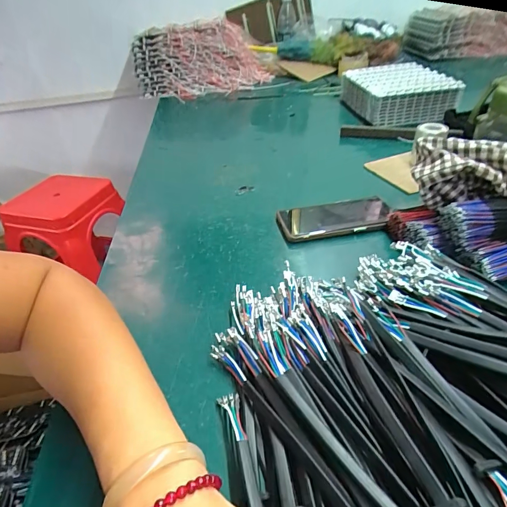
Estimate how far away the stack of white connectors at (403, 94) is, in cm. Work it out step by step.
Edge pixels: (341, 98), (465, 88)
True size ≈ 31.3 cm
Apparent size = √((465 − 341)² + (98 − 88)²) = 124 px
Focal length ≈ 350 px
Depth = focal length × true size ÷ apparent size = 350 × 31.3 ÷ 124 = 88.3 cm
